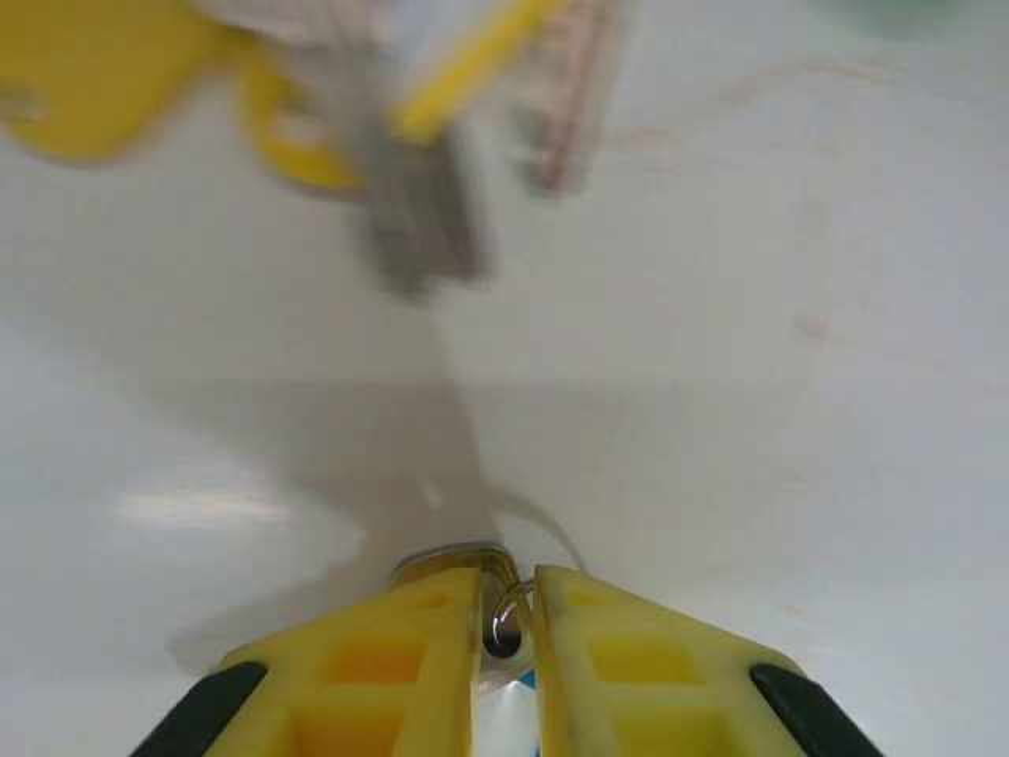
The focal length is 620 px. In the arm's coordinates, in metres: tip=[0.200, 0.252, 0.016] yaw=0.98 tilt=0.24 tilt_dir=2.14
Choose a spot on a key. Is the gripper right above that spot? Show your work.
Key: at (502, 623)
Spot straight below the gripper: (510, 600)
Offset right in the picture ≈ -0.002 m
Offset up in the picture ≈ -0.003 m
Picture right, in the arm's axes = (cos(yaw), sin(yaw)) = (cos(0.98), sin(0.98)) = (0.557, 0.830)
Picture up, in the arm's axes = (-sin(yaw), cos(yaw)) = (-0.830, 0.557)
Move = offset right × picture right + offset up × picture up = -0.002 × (0.557, 0.830) + (-0.003) × (-0.830, 0.557) = (0.001, -0.003) m
New position = tip + move = (0.200, 0.252) + (0.001, -0.003) = (0.201, 0.249) m
Length of the move = √(0.001² + (-0.003)²) = 0.003 m
Lined up (within 0.02 m)? 0.003 < 0.02, so yes
